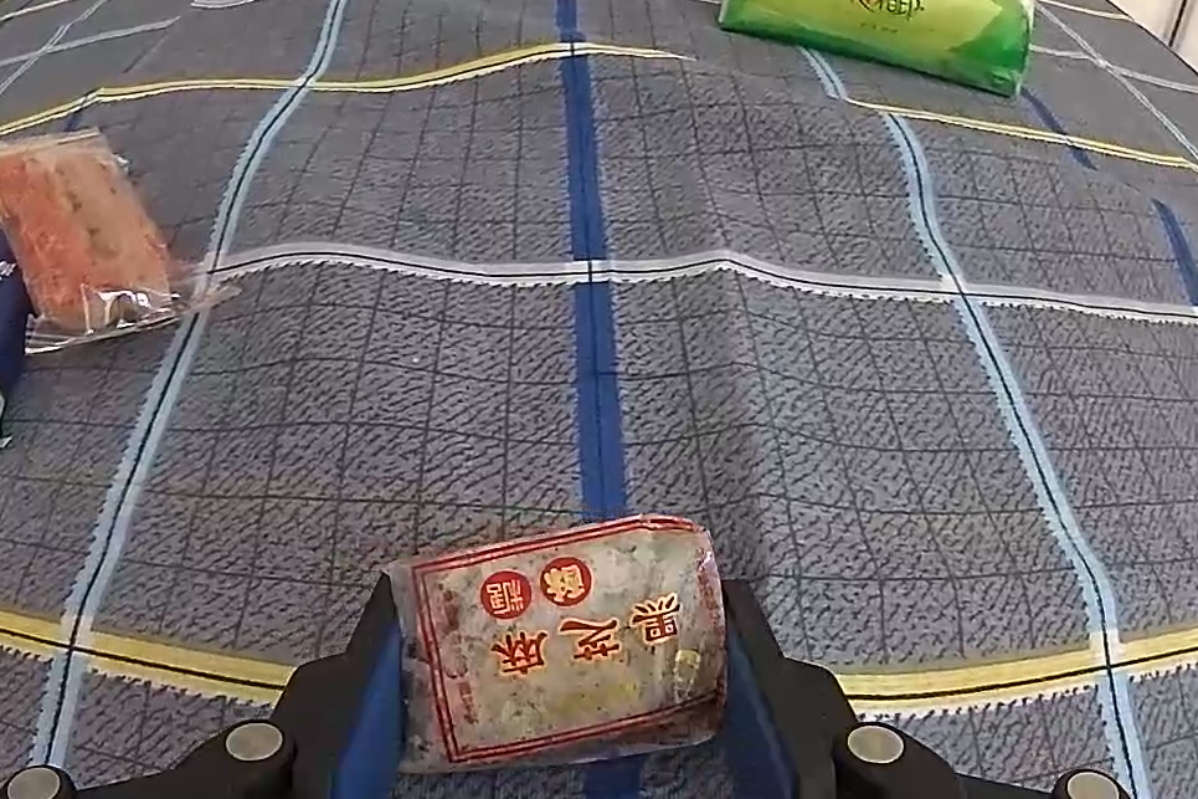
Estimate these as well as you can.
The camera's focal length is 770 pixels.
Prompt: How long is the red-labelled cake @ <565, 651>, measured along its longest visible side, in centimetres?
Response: 4.7 centimetres

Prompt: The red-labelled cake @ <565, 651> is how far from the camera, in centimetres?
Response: 10.4 centimetres

